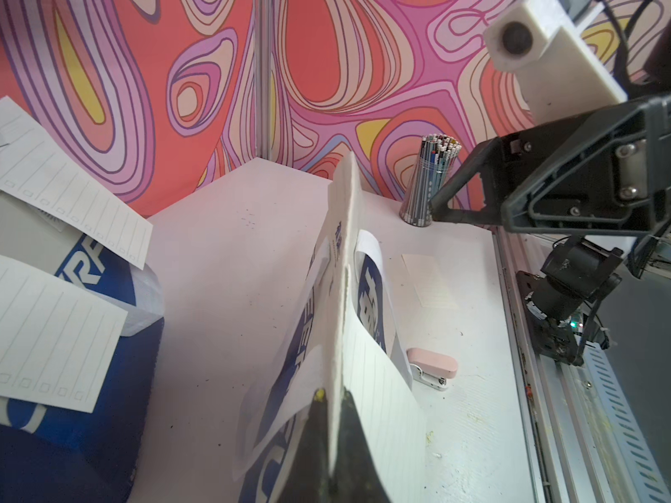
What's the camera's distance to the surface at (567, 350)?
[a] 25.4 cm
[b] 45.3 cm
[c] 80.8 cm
b
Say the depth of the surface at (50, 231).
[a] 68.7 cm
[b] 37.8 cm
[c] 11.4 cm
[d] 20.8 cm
d
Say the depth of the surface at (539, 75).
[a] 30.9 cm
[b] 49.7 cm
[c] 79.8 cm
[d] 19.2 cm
d
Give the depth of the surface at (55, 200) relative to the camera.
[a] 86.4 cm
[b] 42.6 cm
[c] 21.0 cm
c
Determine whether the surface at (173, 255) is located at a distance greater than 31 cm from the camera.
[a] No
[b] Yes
b
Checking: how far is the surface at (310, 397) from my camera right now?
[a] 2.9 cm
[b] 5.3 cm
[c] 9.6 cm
c
